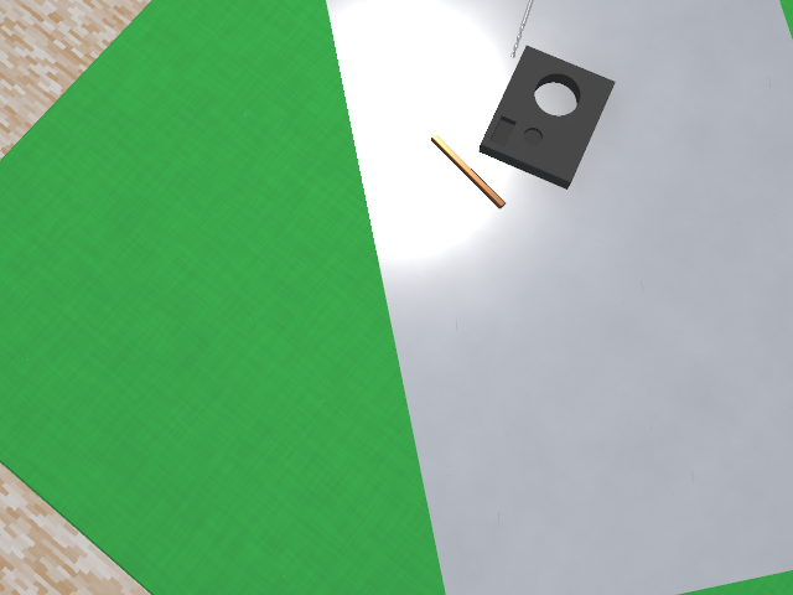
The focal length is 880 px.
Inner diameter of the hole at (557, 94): 0.038 m
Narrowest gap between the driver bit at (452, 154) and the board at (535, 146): 0.016 m
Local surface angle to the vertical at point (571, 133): 90°
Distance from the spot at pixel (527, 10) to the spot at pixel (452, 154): 0.149 m
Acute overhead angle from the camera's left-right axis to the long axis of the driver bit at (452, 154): 47°
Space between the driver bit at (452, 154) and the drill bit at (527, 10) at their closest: 0.096 m
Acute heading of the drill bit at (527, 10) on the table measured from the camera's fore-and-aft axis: 19°
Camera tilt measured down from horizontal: 77°
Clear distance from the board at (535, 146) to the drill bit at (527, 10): 0.006 m
